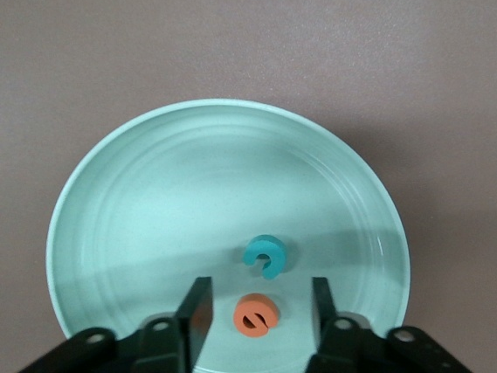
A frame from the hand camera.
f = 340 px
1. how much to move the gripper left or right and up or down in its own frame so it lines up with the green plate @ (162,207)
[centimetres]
You'd move 6.0 cm left and 3.6 cm up.
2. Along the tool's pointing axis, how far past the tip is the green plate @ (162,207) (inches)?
Looks like 1.4 in.
